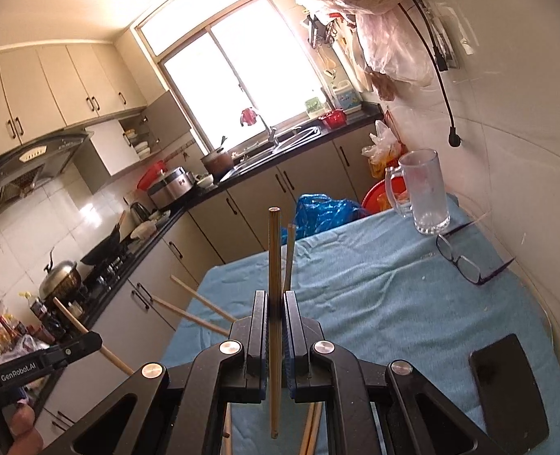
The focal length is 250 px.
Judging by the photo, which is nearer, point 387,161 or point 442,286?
point 442,286

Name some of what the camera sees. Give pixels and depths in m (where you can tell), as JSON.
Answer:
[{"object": "eyeglasses", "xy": [465, 261], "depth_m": 0.331}, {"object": "glass mug", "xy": [424, 196]}]

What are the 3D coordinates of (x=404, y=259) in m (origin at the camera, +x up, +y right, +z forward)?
(-0.057, 0.230, 0.418)

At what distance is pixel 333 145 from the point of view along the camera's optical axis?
137.2cm

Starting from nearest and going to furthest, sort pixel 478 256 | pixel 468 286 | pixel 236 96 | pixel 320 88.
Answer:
pixel 468 286
pixel 478 256
pixel 320 88
pixel 236 96

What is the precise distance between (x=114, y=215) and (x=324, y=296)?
184.3cm

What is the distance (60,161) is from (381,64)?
66.81 inches

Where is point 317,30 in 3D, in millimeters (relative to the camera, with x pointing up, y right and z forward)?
(1073, 213, 1039)

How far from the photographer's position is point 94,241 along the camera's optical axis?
1407 mm

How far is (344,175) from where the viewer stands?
1450 millimetres

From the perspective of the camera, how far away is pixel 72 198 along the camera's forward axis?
1.309 m

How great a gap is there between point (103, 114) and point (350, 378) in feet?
6.578

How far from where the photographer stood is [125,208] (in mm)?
1786

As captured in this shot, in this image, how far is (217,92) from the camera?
1.859 meters

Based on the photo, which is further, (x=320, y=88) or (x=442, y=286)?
(x=320, y=88)

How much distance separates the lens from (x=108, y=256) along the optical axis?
4.002ft

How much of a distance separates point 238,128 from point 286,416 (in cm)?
208.2

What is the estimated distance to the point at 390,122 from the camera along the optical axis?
1.120m
